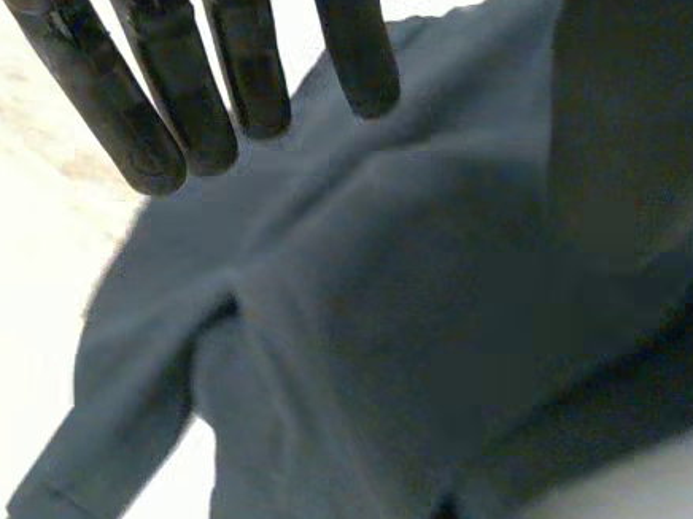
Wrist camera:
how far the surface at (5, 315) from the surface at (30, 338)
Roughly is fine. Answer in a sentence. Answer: The direct distance between the surface at (5, 315) and the surface at (30, 338) works out to 4 cm.
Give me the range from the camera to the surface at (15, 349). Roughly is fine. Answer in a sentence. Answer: The estimated depth of the surface at (15, 349) from the camera is 65 cm.
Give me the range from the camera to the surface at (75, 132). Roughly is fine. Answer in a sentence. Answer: The surface at (75, 132) sits 66 cm from the camera.
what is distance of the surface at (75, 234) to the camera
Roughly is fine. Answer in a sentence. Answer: The distance between the camera and the surface at (75, 234) comes out to 67 cm.
